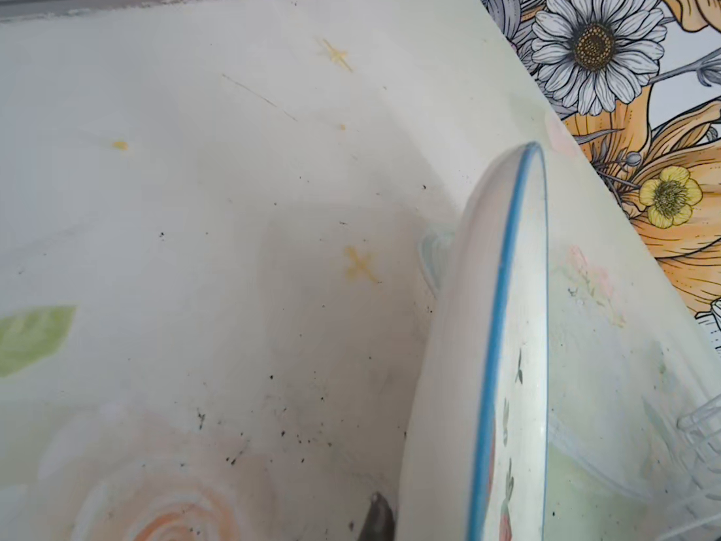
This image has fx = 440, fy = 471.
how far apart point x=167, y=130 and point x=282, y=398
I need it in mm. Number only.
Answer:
119
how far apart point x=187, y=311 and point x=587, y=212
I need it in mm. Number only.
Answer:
366
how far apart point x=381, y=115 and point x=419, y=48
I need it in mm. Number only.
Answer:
95
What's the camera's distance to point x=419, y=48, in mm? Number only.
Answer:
343
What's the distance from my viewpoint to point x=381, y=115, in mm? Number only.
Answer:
287
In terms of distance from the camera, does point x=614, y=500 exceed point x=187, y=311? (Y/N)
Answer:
Y
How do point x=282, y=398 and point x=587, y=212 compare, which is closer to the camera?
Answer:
point x=282, y=398
